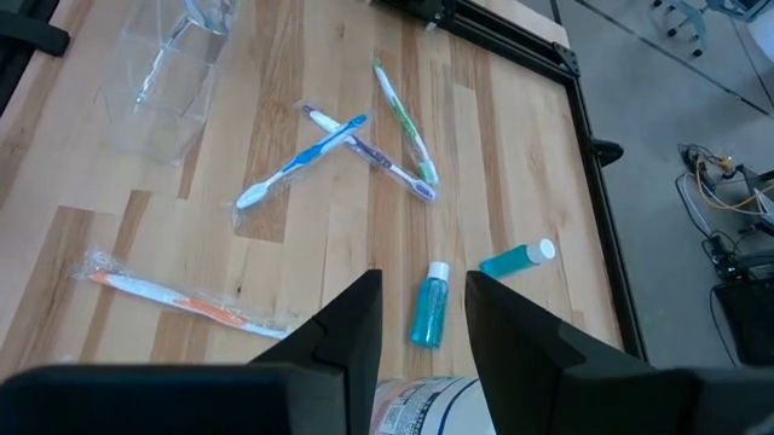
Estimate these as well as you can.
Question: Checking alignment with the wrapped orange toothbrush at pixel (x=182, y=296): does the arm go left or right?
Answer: left

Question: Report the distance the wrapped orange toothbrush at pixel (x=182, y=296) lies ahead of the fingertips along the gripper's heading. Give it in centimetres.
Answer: 18.2

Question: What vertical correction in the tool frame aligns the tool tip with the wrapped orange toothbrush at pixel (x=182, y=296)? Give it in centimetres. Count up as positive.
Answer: -11.6

